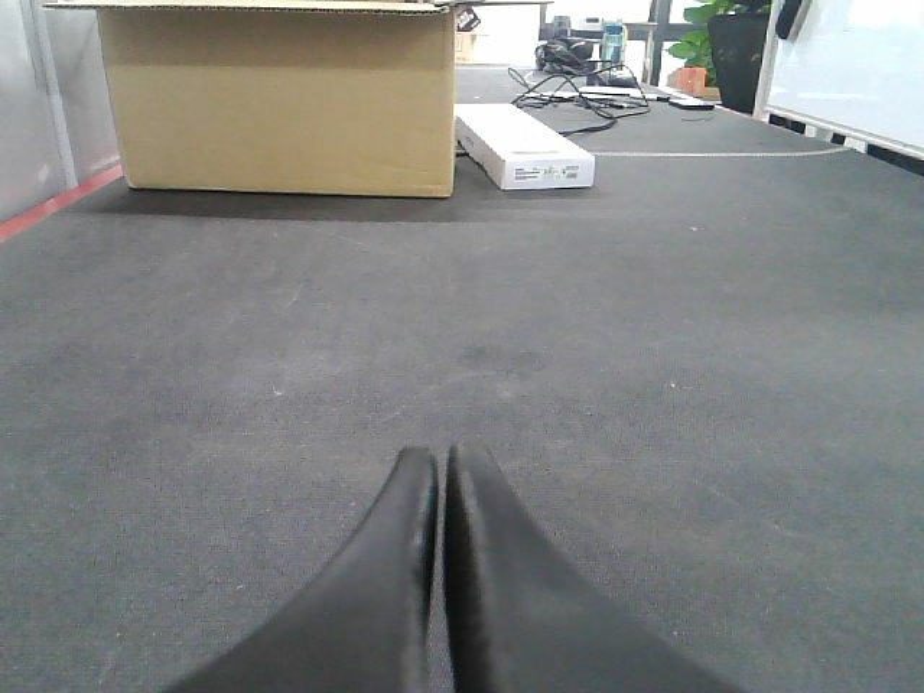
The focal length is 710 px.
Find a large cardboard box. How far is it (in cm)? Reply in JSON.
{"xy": [282, 100], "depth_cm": 94.2}
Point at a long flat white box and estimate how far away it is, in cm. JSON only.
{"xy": [523, 143], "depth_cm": 113.9}
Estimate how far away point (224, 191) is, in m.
1.007
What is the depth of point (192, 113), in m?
0.953
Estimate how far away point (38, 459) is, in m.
0.420
